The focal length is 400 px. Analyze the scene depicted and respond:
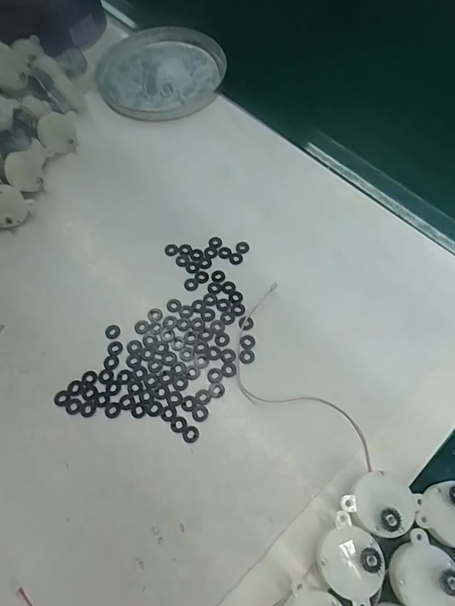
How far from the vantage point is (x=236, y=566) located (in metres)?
0.226

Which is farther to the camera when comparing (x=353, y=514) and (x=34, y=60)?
(x=34, y=60)

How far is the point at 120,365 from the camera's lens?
28.1 centimetres

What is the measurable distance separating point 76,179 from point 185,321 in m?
0.181

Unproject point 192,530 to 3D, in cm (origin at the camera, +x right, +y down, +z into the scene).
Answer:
(-2.0, 13.3, 23.5)

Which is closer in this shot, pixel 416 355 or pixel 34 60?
pixel 416 355

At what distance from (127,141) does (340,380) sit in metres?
0.287

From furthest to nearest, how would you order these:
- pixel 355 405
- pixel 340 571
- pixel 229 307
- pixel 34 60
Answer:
pixel 34 60, pixel 229 307, pixel 355 405, pixel 340 571

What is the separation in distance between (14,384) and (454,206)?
0.586m

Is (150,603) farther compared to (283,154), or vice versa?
(283,154)

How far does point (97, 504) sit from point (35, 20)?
0.445 meters

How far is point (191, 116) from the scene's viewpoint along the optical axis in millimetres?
395

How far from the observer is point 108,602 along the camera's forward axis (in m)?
0.219

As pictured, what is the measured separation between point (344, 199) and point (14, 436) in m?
0.305

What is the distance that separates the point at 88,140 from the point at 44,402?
0.801ft

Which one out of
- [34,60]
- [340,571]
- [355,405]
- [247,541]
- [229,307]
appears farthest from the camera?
[34,60]

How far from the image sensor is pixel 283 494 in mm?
242

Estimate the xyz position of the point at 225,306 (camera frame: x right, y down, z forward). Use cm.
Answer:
(-0.1, 0.3, 30.0)

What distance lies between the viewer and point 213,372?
27.5cm

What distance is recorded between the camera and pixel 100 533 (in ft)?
0.769

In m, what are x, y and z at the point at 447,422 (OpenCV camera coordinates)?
(0.142, 0.077, 0.260)

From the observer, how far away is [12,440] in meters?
0.255

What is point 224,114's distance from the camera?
0.395 metres
